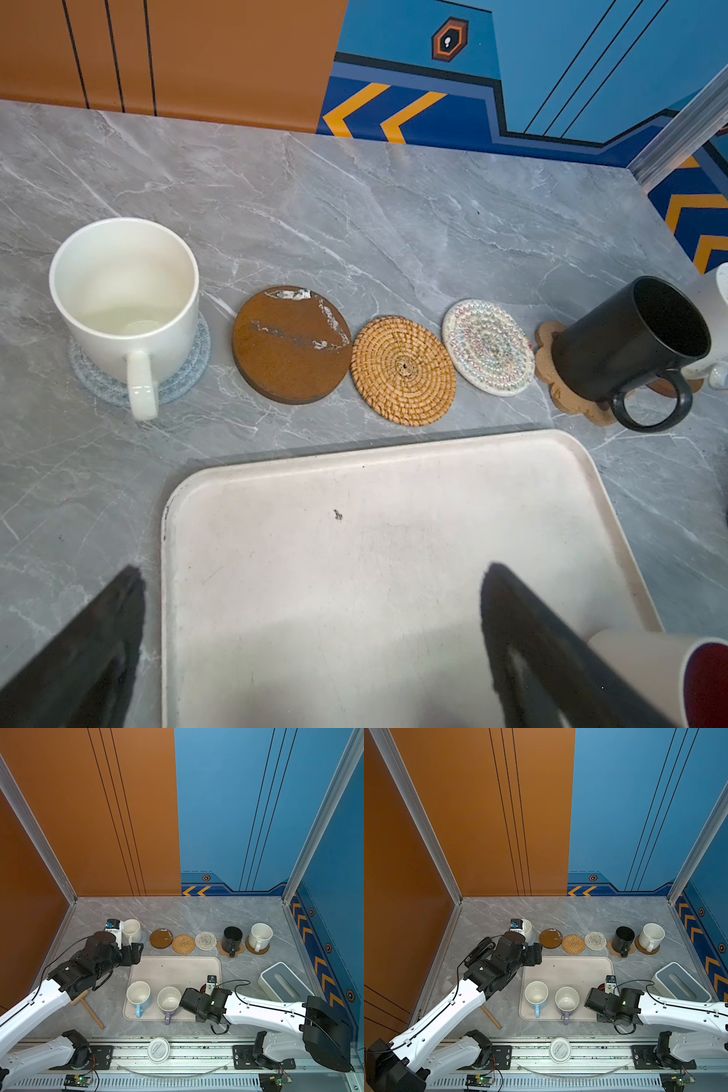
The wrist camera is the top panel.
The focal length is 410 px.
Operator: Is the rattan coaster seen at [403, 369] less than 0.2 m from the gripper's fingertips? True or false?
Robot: False.
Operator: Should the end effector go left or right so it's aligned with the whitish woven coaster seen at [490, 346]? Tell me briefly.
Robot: right
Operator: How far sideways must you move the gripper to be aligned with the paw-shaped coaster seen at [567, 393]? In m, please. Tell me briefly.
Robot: 0.267 m right, approximately.
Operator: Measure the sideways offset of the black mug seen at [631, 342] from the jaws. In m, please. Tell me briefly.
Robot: 0.283 m right, more or less.
